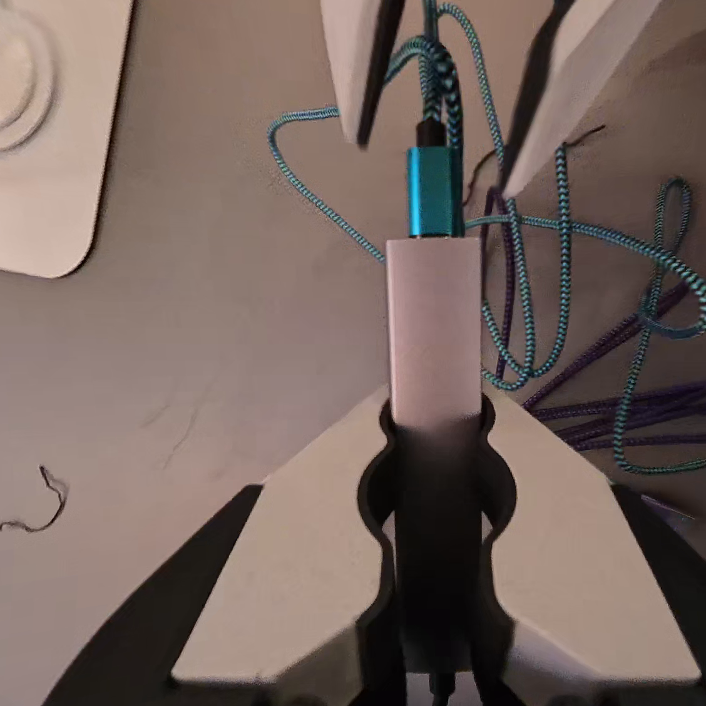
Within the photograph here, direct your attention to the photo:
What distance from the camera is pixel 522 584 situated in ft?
0.22

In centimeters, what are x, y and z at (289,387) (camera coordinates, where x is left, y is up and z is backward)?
(3.4, -2.4, -30.5)

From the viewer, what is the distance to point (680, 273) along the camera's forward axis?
0.769 ft

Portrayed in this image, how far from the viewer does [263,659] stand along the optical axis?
6.2 centimetres

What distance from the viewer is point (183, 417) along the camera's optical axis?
327 mm

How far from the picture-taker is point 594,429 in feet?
0.79

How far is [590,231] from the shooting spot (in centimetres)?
25.5

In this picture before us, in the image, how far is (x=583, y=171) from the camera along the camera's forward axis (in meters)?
0.26

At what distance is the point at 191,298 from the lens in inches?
13.23

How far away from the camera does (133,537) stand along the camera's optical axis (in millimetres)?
327
